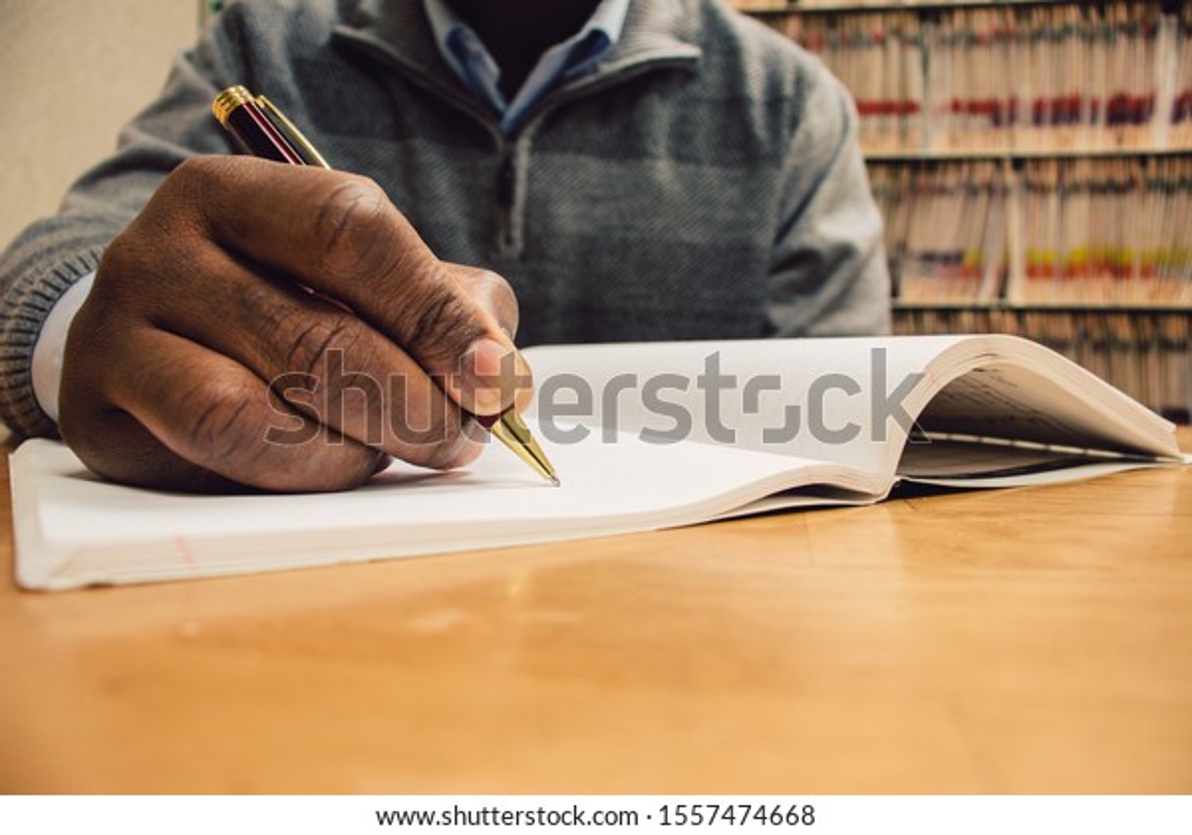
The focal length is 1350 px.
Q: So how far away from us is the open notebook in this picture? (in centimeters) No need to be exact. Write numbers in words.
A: Thirty-seven centimetres.
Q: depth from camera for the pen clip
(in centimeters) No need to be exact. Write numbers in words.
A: Thirty-seven centimetres.
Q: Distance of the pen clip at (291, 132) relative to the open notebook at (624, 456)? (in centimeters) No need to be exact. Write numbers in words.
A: Thirteen centimetres.
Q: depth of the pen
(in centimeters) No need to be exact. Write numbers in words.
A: Thirty-seven centimetres.
